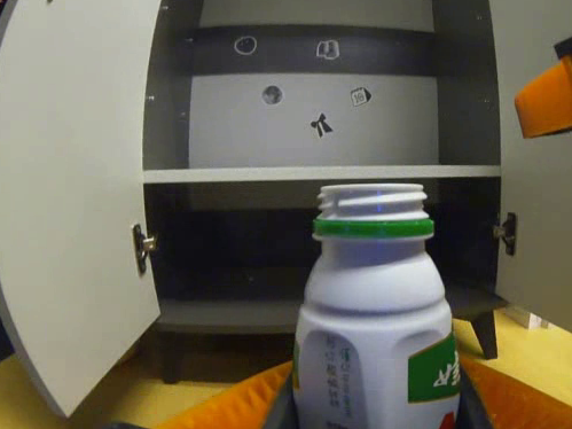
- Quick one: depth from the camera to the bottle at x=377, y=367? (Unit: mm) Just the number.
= 93
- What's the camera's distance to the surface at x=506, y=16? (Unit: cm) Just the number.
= 35.5
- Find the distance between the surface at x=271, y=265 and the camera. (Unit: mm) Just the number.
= 708
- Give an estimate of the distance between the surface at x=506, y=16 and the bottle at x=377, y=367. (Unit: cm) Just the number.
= 50.6
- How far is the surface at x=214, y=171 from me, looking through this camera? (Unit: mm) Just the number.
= 429
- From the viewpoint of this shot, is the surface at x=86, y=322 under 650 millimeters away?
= Yes.
